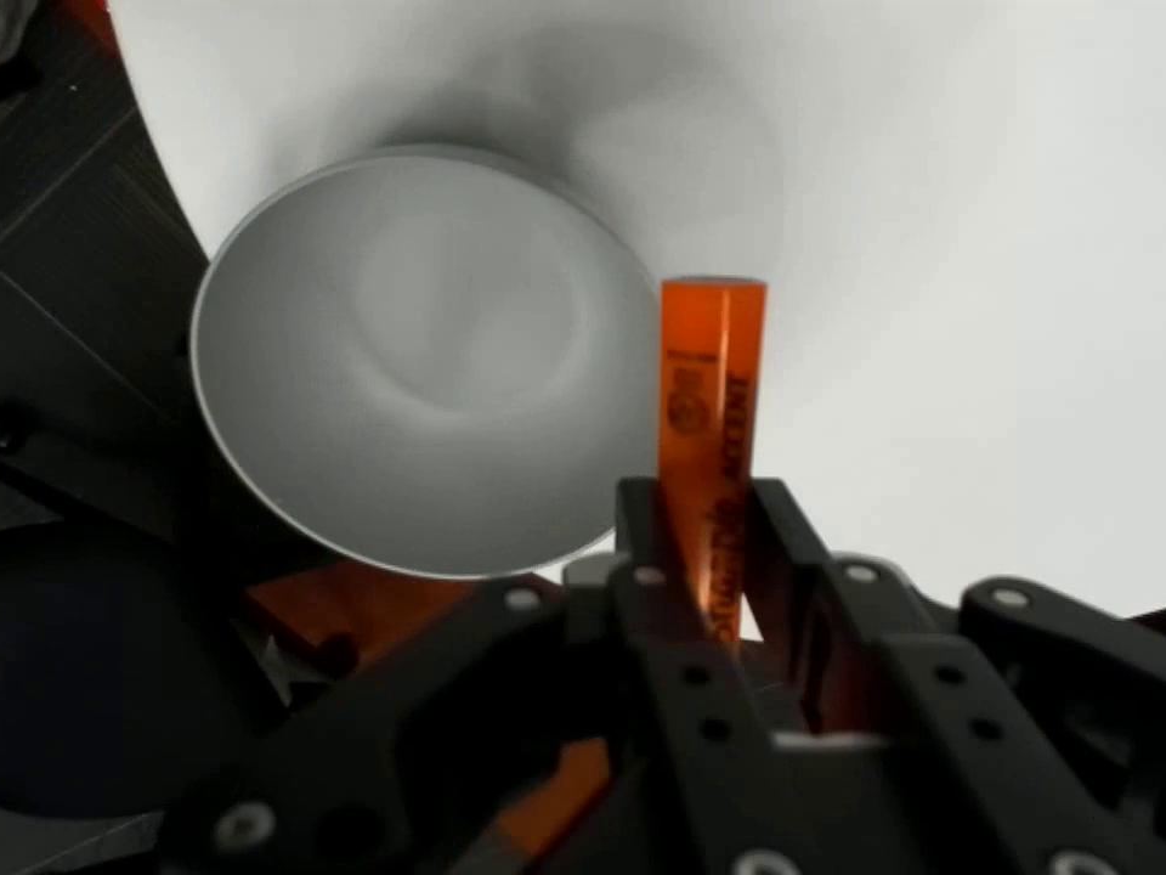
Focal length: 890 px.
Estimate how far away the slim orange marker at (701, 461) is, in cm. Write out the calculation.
True size ≈ 1.6 cm
Edges: (658, 461), (749, 462)
Size in the image = √((749 - 658)² + (462 - 461)²) = 91 px
Distance from the camera = focal length · true size / size in the image = 890 · 1.6 / 91 = 15.6 cm
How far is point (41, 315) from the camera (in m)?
1.219
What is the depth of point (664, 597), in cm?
12.2
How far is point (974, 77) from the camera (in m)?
0.298
